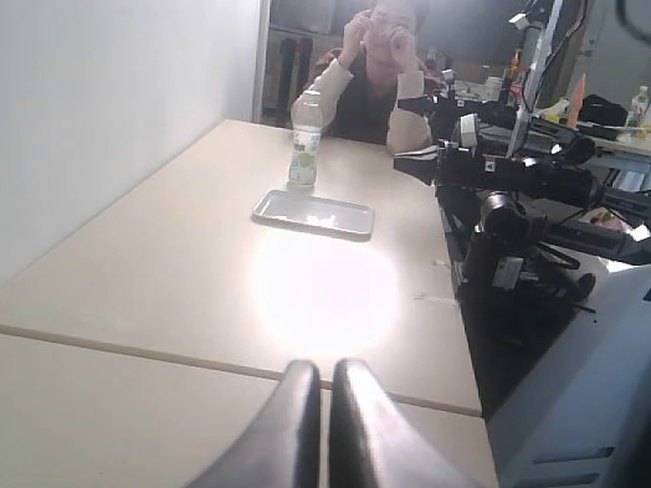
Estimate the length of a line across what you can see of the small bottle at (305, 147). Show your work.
True span ≈ 13.4 cm
Opposite edges: (302, 185), (310, 90)
Span in pixels = √((310 - 302)² + (185 - 90)²) = 95 px
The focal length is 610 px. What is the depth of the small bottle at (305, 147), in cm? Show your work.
Distance = focal length × true span / span in pixels = 610 × 13.4 / 95 = 86.0 cm
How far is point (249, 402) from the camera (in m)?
0.474
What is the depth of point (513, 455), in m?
0.775
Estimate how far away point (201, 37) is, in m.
0.969
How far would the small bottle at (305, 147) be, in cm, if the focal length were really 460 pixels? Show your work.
Distance = focal length × true span / span in pixels = 460 × 13.4 / 95 = 64.9 cm
